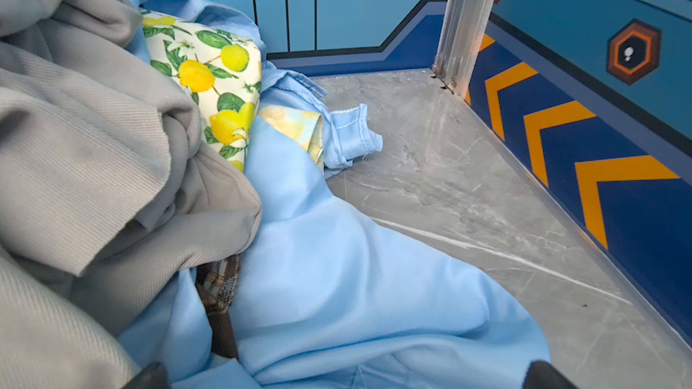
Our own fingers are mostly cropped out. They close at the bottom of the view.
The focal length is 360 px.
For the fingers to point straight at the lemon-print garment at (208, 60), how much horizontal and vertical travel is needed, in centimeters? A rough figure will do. left: 9 centimeters, up: 4 centimeters
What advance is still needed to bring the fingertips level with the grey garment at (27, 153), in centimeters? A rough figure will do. roughly 5 centimeters
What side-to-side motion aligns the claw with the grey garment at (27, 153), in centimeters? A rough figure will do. left: 10 centimeters
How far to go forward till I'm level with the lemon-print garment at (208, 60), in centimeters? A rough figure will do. roughly 19 centimeters
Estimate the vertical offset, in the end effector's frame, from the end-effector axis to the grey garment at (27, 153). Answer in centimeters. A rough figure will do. up: 4 centimeters
